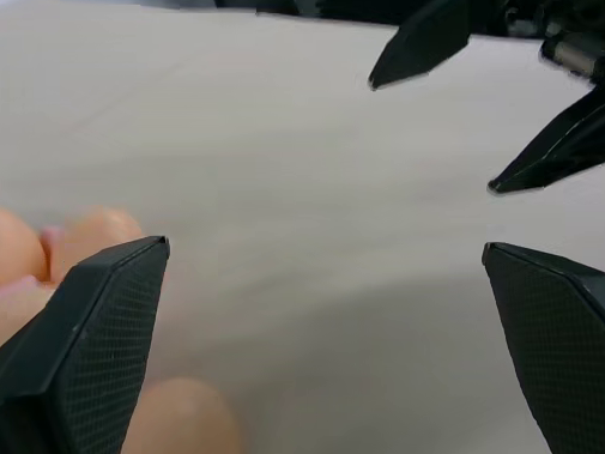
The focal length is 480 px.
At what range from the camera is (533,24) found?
0.204 meters

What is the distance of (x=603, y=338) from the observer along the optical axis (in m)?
0.067

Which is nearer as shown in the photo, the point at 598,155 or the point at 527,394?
the point at 527,394

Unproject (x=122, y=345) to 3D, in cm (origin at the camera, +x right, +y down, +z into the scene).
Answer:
(-2.9, 1.9, 7.5)

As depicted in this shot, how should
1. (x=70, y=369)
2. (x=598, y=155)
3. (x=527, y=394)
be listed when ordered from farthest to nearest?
(x=598, y=155), (x=527, y=394), (x=70, y=369)

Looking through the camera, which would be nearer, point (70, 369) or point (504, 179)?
point (70, 369)

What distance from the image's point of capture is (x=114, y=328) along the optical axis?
0.072 metres

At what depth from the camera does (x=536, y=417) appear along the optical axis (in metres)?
0.082

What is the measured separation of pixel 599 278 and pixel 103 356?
78 mm

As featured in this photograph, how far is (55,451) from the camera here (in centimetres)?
6.0

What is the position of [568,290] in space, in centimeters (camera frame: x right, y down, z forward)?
(4.2, 1.0, 7.5)

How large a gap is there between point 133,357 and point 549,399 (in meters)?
0.070

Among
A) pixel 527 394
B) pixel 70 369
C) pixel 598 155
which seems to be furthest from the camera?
pixel 598 155

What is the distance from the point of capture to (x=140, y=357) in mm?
83

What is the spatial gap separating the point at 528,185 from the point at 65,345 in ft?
0.499

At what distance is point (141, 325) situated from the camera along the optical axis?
0.279 feet

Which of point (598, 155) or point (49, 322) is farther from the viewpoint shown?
point (598, 155)

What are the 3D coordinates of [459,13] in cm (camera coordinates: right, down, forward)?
(6.4, -8.8, 19.3)

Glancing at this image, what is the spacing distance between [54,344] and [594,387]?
75 millimetres

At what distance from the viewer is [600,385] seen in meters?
0.066

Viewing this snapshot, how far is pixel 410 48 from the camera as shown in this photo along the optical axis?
0.638ft

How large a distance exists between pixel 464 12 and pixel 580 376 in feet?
0.548

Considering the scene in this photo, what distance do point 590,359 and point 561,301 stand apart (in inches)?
0.41
